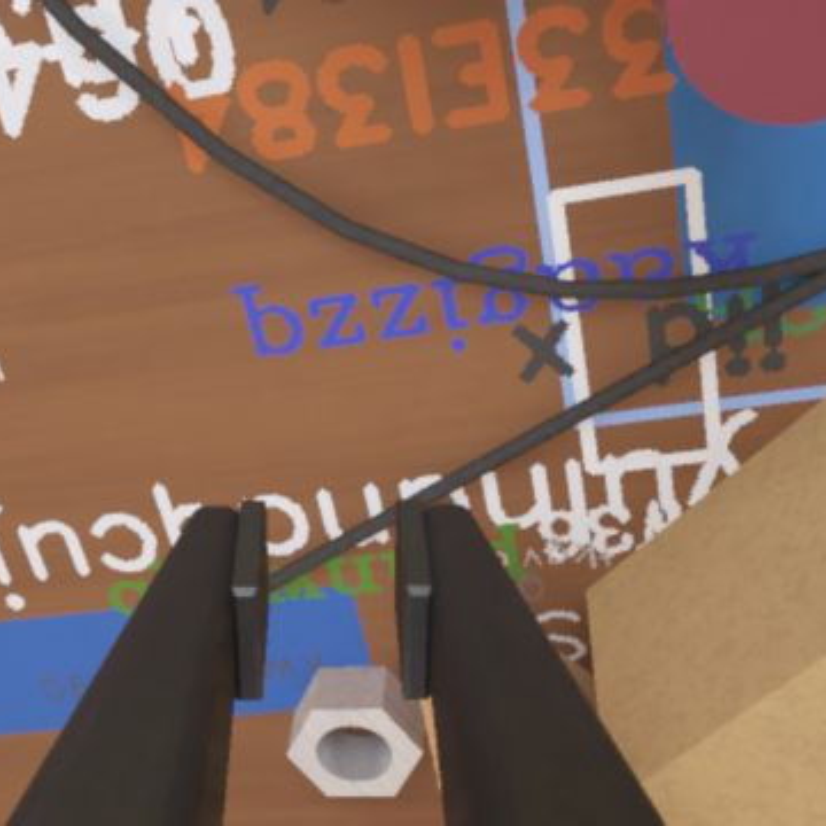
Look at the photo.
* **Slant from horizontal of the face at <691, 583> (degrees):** 90
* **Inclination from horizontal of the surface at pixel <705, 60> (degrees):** 0
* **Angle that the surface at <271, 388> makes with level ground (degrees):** 0
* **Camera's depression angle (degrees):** 59
